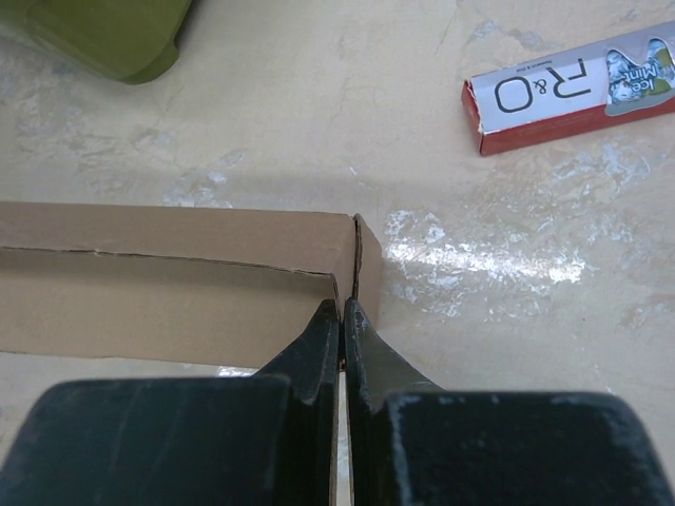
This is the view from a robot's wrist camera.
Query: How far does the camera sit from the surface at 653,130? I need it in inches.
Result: ~12.1 inches
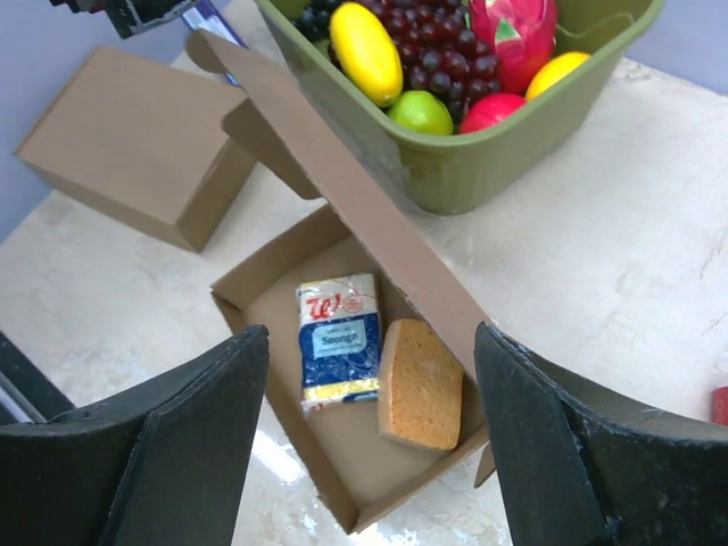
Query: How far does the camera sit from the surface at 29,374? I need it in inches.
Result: ~20.1 inches
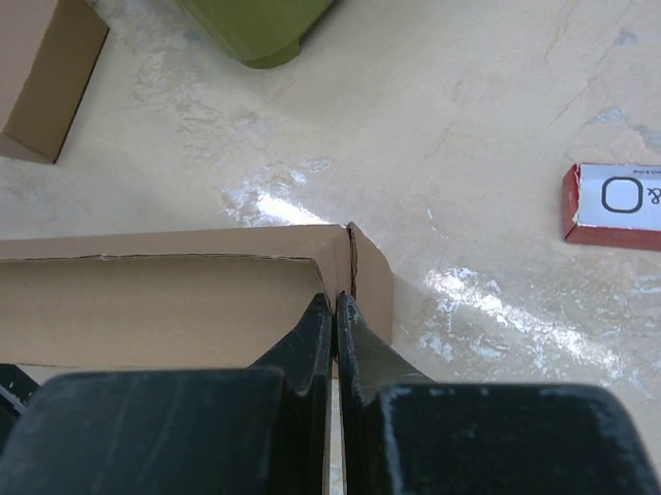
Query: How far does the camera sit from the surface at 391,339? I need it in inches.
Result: ~13.1 inches
